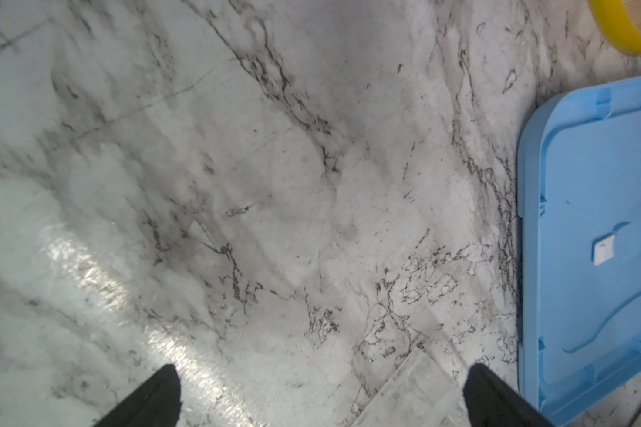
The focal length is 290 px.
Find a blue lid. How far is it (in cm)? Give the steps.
Pixel: (623, 160)
Edges: (622, 81), (622, 384)
Apparent span = 384 - 81 = 303 px
Real span ≈ 24.8 cm
Distance = focal length · real span / apparent span = 290 · 24.8 / 303 = 23.7 cm
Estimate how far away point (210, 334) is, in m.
0.142
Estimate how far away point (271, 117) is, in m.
0.138
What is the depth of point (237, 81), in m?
0.130
